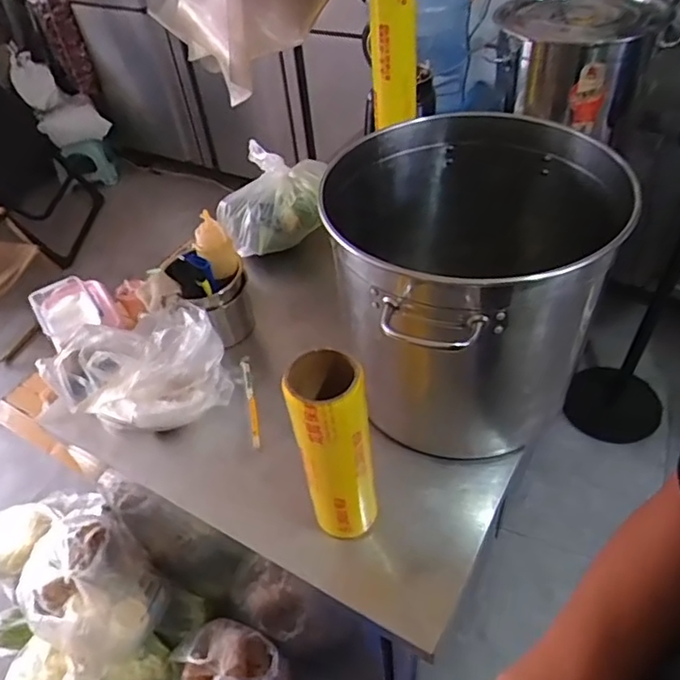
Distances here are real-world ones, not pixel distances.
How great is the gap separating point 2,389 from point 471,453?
81.76 inches

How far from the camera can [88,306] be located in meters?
1.63

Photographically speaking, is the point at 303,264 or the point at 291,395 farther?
the point at 303,264

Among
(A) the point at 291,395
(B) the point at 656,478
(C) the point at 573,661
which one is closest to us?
(C) the point at 573,661

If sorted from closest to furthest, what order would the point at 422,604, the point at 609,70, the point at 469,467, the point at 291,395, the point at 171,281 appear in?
the point at 291,395, the point at 422,604, the point at 469,467, the point at 171,281, the point at 609,70

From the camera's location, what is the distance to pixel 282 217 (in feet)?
4.20

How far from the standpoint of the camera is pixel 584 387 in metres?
1.89

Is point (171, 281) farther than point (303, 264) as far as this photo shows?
No

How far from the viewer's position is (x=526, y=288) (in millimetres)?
650

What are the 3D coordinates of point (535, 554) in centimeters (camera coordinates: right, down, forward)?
(55.2, 60.7, 162.5)

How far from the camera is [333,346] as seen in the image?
111.3 cm

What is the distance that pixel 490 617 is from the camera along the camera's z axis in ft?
4.91

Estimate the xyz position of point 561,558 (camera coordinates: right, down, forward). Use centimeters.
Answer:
(62.2, 61.3, 161.7)

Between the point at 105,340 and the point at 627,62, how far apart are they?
3.789ft

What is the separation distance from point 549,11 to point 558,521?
4.418 feet

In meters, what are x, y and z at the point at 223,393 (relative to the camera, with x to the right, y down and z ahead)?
(-0.216, 0.098, 1.061)

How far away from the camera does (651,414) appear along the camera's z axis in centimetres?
187.7

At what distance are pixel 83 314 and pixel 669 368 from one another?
72.30 inches

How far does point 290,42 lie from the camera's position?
957mm

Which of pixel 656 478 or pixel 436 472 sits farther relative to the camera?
pixel 656 478

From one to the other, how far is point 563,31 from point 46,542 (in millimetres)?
1687

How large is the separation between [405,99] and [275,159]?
0.31m

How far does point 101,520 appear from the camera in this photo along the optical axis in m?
1.42
